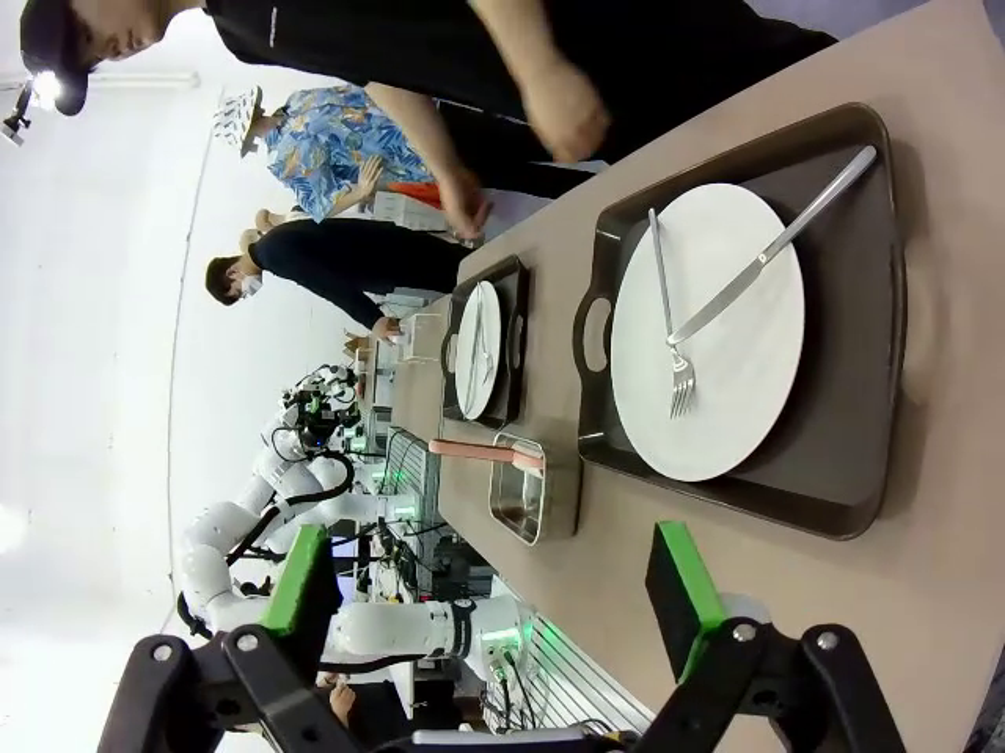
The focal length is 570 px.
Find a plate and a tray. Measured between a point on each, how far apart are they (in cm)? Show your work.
Plate: at (468, 364), depth: about 115.2 cm
Tray: at (814, 477), depth: about 35.9 cm
Gap in the image plane: about 31.1 cm
Depth gap = 115.2 - 35.9 = 79.3 cm
Straight-line distance = sqrt(gap in the image plane^2 + depth gap^2) = sqrt(31.1^2 + 79.3^2) = 85.2 cm
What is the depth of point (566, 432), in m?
0.743
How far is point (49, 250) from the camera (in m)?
3.669
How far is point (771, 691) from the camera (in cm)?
8.8
